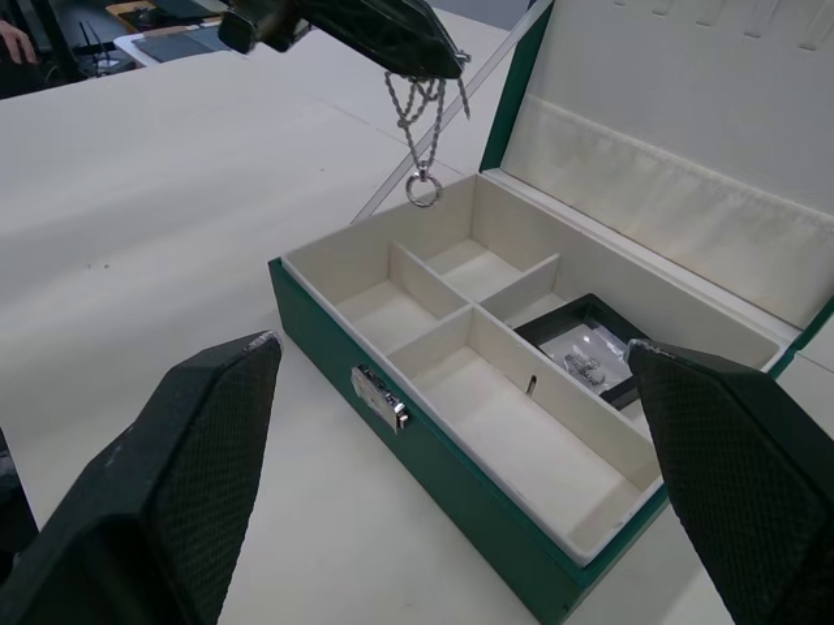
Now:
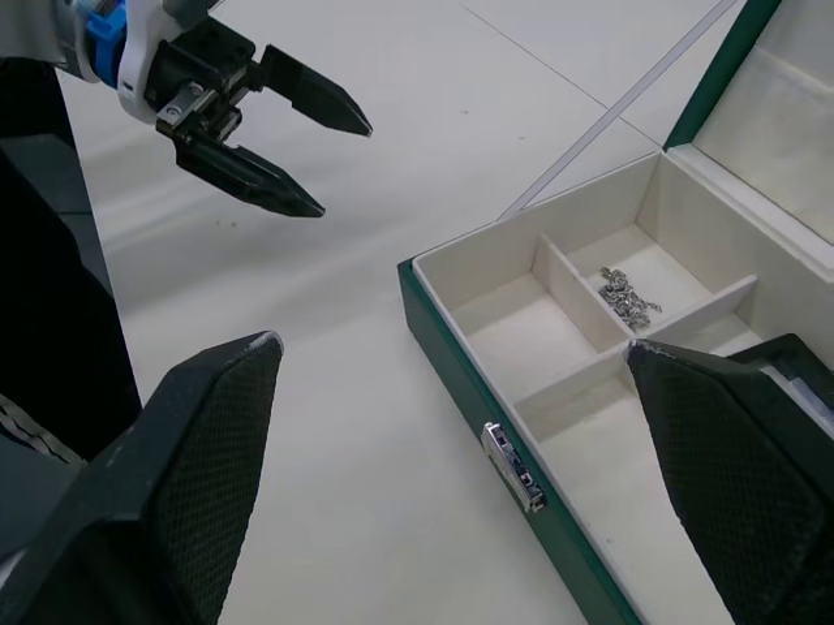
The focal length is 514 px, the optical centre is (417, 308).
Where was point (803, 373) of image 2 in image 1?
[605, 322]
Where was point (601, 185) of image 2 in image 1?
[434, 198]
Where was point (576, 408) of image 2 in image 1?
[437, 371]
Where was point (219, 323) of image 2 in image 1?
[95, 349]
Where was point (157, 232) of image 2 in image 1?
[22, 281]
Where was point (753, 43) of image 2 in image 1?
[524, 91]
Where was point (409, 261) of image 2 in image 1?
[278, 258]
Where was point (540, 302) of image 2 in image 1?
[398, 298]
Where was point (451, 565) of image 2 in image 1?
[340, 512]
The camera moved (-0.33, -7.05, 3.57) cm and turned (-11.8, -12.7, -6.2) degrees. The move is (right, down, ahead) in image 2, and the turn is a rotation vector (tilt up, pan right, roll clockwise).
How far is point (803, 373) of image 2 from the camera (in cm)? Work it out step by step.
In image 1: (605, 322)
Lens distortion: small
Corrected for the turn = (605, 322) rotated by (11.8, 12.7, 6.2) degrees = (755, 240)
Shift in y = 240 − 373 = -133 px
Pixels from centre = 240 − 308 = -68 px
Depth = (focal length × move down − pixels from centre × move ahead) / shift = (514 × (-7.05) − (-68) × 3.57) / (-133) = (-3623.7 − (-242.76)) / (-133) = -3380.94 / (-133) = 25.4 cm
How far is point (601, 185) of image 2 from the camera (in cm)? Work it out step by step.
In image 1: (434, 198)
Lens distortion: small
Corrected for the turn = (434, 198) rotated by (11.8, 12.7, 6.2) degrees = (576, 83)
Shift in y = 83 − 185 = -102 px
Pixels from centre = 83 − 308 = -225 px
Depth = (focal length × move down − pixels from centre × move ahead) / shift = (514 × (-7.05) − (-225) × 3.57) / (-102) = (-3623.7 − (-803.25)) / (-102) = -2820.45 / (-102) = 27.7 cm
